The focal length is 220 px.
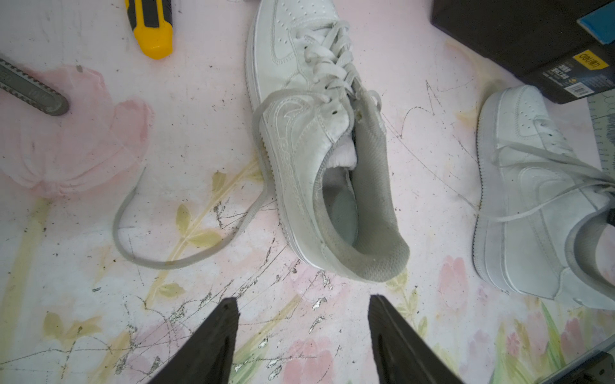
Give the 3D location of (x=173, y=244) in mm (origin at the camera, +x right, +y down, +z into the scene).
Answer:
(-119, 50, 197)

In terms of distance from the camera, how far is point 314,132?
5.90 inches

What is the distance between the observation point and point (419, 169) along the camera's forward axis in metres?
0.297

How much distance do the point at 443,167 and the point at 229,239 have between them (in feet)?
0.988

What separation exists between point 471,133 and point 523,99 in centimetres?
6.9

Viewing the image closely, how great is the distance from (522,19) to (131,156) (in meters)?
0.498

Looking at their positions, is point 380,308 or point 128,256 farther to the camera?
point 128,256

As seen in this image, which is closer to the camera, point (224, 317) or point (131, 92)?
point (224, 317)

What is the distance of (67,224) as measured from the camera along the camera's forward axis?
0.576ft

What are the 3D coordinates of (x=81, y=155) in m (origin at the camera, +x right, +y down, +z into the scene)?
(-0.189, -0.025, 0.183)

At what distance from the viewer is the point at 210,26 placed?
0.228 m

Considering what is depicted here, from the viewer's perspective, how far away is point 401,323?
7.5 centimetres

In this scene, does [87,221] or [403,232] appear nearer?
[87,221]

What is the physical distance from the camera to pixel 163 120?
0.205m

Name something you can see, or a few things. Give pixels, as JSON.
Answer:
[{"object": "loose lace", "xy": [173, 265]}]

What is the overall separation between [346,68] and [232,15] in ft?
0.530

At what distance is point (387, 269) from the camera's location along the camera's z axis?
0.441 feet

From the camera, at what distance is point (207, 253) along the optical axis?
205 millimetres
